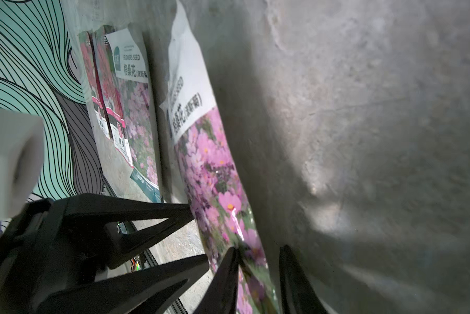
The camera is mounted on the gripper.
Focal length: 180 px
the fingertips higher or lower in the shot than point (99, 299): higher
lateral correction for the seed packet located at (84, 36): left
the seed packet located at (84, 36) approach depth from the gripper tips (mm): 283
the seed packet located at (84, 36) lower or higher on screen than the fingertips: higher
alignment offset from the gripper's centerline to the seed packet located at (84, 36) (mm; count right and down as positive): [-291, -122]
